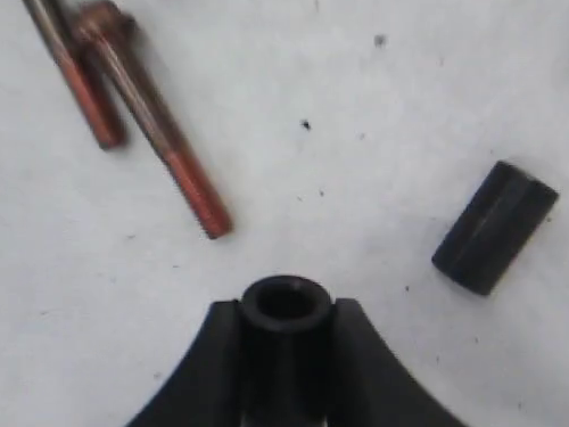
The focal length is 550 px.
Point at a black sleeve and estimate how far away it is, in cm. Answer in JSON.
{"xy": [286, 401], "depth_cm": 10.5}
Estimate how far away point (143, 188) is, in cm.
19.1
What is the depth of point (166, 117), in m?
0.179
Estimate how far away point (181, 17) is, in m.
0.180
